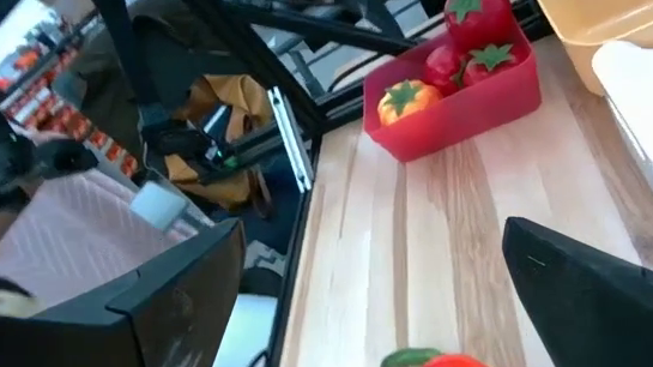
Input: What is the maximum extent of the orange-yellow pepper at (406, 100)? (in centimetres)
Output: Best guess, 6.6 cm.
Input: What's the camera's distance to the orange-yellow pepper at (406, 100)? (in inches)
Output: Depth: 17.0 in.
